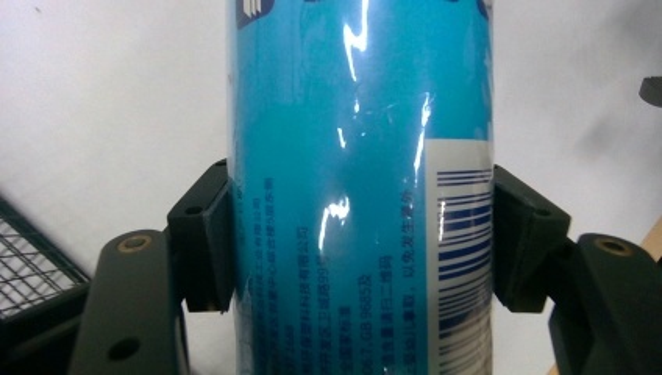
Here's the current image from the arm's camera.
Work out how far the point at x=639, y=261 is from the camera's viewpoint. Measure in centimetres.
6.6 centimetres
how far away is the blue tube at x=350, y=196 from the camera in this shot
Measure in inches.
2.6 inches
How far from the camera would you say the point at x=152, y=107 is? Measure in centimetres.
19.4 centimetres
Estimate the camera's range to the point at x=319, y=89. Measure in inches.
2.6 inches
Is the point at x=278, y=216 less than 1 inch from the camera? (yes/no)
no
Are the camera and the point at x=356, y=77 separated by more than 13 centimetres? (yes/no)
no
